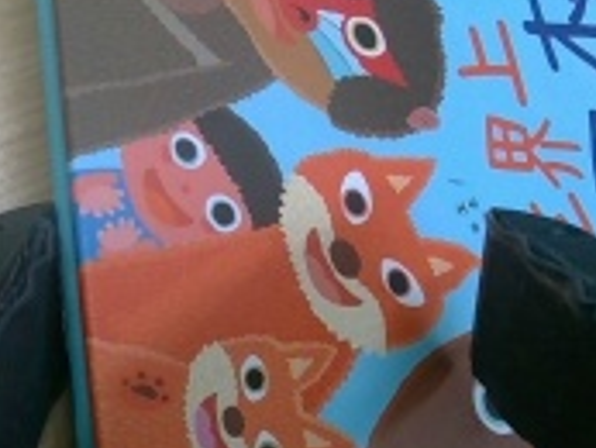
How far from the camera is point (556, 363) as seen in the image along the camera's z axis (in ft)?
0.275

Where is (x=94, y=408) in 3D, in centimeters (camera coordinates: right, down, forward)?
(-2.2, 2.0, 7.8)

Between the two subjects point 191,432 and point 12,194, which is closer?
point 191,432

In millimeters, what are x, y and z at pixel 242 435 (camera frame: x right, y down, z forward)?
(-7, 24, 85)

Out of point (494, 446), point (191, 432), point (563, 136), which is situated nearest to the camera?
point (191, 432)

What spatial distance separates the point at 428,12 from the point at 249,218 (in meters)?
0.056

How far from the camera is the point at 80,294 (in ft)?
0.268

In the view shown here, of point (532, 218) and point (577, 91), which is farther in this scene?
point (577, 91)

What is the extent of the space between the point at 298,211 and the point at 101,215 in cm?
2.6

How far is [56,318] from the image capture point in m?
0.083

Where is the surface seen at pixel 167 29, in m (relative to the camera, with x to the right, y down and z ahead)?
(-0.017, -0.025, 0.097)

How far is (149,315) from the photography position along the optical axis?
0.276 ft

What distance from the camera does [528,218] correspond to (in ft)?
0.320

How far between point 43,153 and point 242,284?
0.042 metres

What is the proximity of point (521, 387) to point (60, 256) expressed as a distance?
0.056 meters

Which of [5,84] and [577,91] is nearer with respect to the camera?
[5,84]

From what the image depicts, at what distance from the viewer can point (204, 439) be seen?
0.083 meters

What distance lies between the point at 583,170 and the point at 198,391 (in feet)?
0.281

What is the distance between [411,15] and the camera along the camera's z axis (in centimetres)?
12.7

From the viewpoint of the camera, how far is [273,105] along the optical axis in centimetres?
10.2

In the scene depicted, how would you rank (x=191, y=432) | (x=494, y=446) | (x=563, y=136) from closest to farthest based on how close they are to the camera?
(x=191, y=432), (x=494, y=446), (x=563, y=136)

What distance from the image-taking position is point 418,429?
0.320ft
